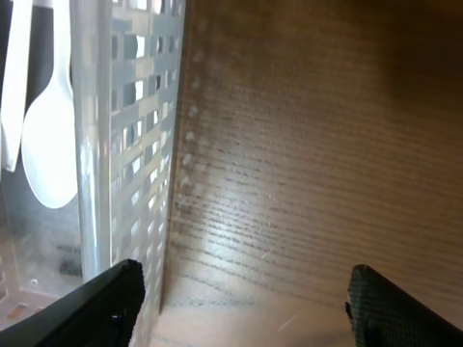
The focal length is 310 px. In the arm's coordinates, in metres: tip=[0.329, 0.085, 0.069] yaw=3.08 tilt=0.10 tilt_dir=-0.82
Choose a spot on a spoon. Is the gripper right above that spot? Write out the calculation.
Spoon: pixel (48, 135)
Going straight down, the gripper lands at: (255, 183)
Error right in the image ≈ -0.114 m
Error up in the image ≈ 0.025 m
Image right, in the arm's axes = (cos(yaw), sin(yaw)) = (cos(3.08), sin(3.08)) = (-0.998, 0.062)
Image up, in the arm's axes = (-sin(yaw), cos(yaw)) = (-0.062, -0.998)
Move = error right × image right + error up × image up = -0.114 × (-0.998, 0.062) + 0.025 × (-0.062, -0.998) = (0.112, -0.032) m
Target = tip + move = (0.329, 0.085) + (0.112, -0.032) = (0.441, 0.053) m
Length of the move = √(0.112² + (-0.032)²) = 0.116 m
Lined up (within 0.02 m)? 0.116 ≥ 0.02, so no
